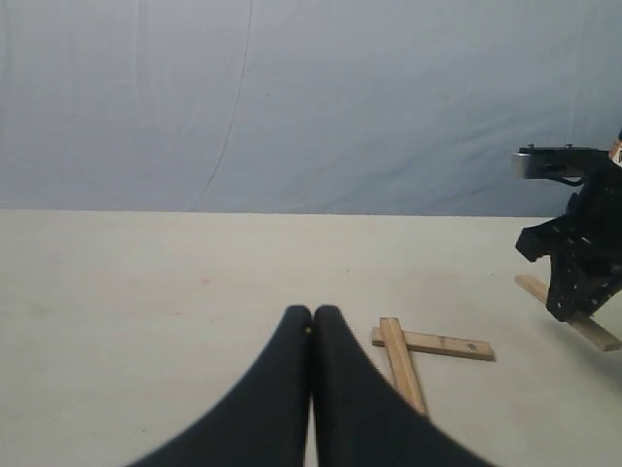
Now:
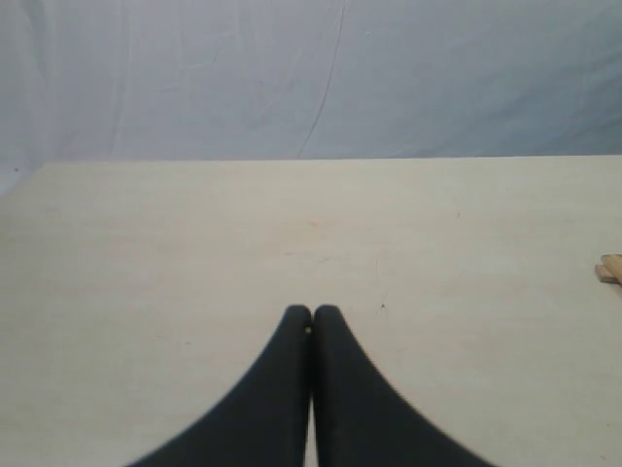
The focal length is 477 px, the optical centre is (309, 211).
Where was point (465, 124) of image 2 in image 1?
[356, 183]
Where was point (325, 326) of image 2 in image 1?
on the gripper
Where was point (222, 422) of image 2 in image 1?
on the gripper
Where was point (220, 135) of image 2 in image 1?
[110, 183]
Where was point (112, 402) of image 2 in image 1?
out of view
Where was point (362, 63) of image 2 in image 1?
[260, 121]
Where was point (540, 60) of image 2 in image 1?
[421, 130]
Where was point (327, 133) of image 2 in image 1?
[225, 186]
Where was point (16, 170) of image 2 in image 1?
out of view
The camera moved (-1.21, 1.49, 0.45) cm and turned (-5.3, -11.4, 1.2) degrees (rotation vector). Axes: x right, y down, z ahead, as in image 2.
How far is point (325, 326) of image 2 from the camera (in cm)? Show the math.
Same point in image 1: it moves with the camera, so can't triangulate
Estimated depth ≈ 10.3 cm
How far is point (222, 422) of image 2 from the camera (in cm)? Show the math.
Same point in image 1: it moves with the camera, so can't triangulate
Estimated depth ≈ 6.8 cm
